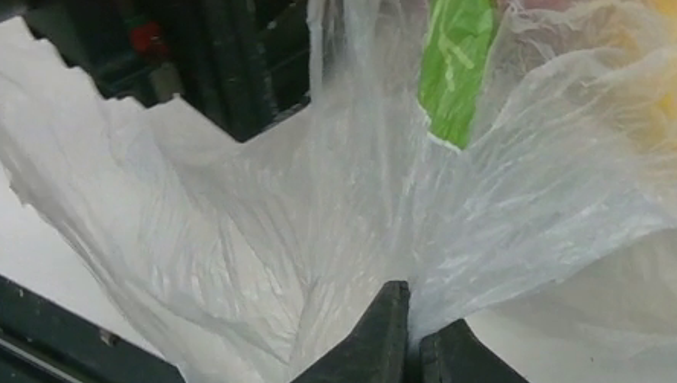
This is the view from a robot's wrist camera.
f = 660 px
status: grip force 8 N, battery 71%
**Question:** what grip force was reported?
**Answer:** 8 N

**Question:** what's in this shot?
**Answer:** A dark gripper is pinching crinkled clear plastic over a white surface, with a green patch, some yellow near the right edge and dark hard-edged parts at the top.

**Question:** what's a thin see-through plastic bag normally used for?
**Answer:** It's normally used to hold and carry items such as groceries.

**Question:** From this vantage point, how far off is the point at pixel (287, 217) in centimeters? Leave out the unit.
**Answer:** 28.1

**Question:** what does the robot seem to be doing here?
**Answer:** It seems to be gripping and pulling or lifting some thin plastic.

